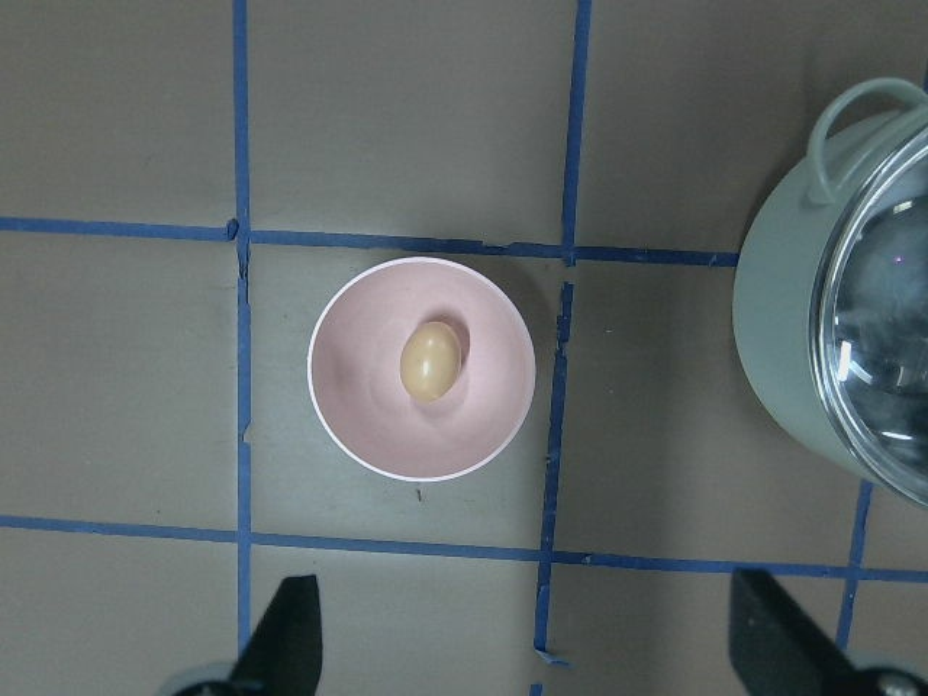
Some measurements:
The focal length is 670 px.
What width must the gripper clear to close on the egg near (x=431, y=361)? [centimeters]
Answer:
4.2
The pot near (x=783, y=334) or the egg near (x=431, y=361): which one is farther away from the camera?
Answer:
egg
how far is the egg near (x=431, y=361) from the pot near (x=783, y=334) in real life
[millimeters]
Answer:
225
